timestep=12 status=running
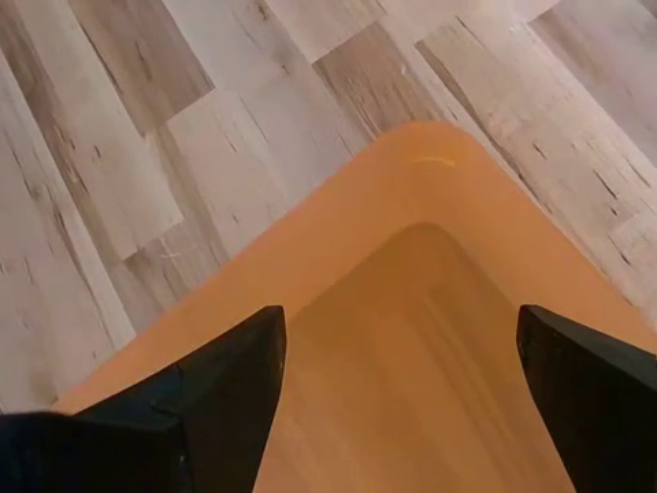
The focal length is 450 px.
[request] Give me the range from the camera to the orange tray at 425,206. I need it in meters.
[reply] 0.187
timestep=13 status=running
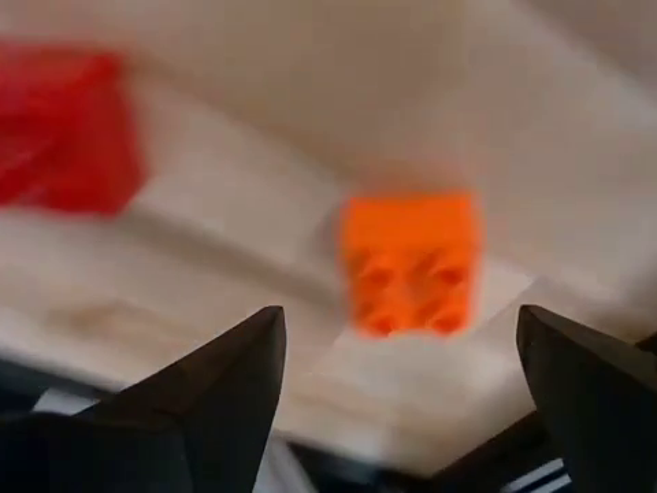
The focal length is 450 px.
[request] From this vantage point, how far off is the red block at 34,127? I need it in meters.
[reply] 0.093
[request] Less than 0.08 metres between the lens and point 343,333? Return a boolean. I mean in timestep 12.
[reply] false
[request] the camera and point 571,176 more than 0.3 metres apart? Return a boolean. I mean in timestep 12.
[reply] false
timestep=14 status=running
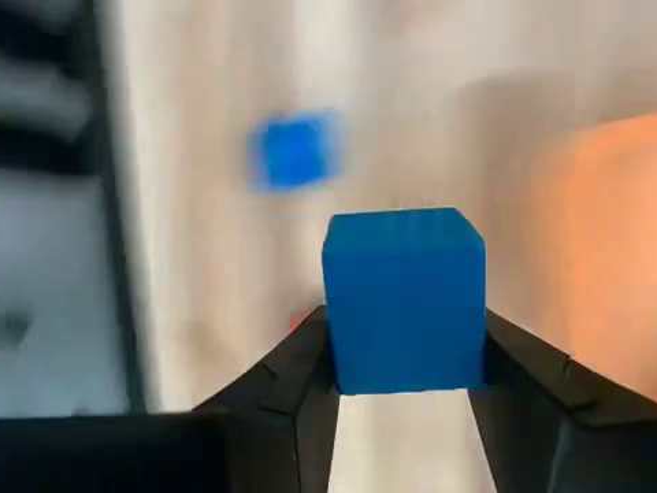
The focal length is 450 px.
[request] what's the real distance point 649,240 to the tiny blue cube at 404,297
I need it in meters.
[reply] 0.186
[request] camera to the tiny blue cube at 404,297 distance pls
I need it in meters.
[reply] 0.081
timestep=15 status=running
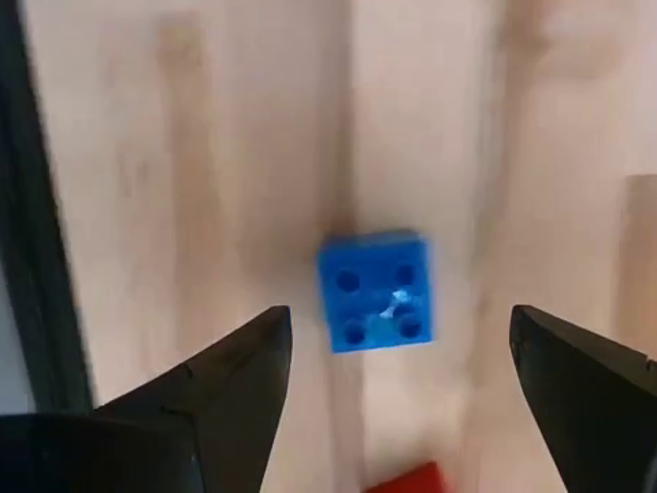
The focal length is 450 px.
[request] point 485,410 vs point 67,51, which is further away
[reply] point 485,410
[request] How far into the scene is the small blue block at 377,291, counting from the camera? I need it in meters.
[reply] 0.128
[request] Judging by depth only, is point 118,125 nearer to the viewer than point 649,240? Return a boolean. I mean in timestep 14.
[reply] false
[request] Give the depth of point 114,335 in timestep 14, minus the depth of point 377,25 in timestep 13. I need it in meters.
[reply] 0.181
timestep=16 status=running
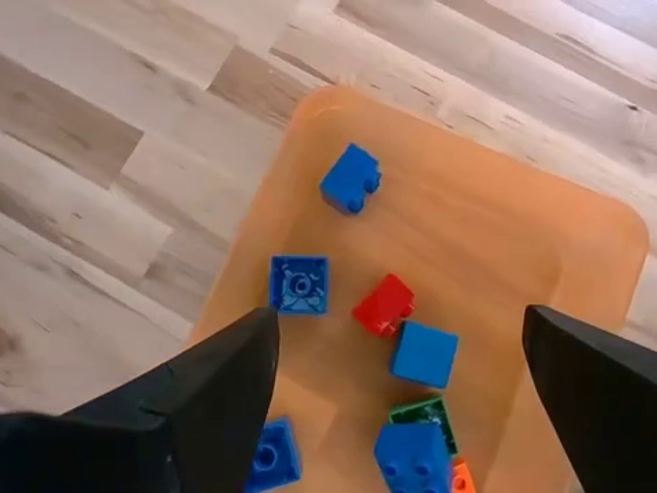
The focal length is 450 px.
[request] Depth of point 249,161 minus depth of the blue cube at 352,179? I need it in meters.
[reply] 0.040
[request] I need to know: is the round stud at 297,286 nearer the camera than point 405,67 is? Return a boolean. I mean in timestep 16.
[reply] true
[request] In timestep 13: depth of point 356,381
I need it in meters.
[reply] 0.177
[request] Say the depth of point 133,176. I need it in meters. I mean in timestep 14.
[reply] 0.253
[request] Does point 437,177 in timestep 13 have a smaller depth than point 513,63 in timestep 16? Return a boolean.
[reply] true
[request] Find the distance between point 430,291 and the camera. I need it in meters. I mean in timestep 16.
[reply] 0.274
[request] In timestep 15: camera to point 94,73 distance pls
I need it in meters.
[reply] 0.138
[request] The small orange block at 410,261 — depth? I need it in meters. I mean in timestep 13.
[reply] 0.109
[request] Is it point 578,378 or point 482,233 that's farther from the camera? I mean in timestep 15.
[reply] point 482,233
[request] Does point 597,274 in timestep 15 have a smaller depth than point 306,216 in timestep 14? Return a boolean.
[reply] true
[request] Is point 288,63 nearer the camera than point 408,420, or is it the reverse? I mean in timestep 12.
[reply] point 408,420
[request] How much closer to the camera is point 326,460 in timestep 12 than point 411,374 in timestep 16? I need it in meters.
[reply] 0.059
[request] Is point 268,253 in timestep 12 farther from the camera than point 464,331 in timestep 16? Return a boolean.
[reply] false
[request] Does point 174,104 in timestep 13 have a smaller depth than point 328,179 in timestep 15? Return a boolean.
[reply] true
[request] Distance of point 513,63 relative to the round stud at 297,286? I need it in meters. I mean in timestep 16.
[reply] 0.211
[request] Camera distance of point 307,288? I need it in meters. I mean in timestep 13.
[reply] 0.144
